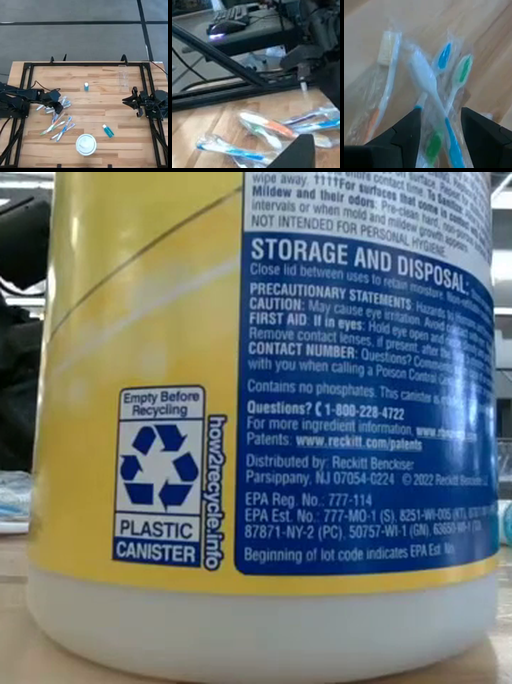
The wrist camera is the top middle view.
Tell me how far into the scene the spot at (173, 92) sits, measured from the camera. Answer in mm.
874 mm.
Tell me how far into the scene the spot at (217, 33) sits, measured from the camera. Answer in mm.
1219 mm.
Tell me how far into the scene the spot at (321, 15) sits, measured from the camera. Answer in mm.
509 mm.
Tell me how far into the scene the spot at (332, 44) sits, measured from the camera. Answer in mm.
489 mm.
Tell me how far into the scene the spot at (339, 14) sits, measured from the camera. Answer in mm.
499 mm.
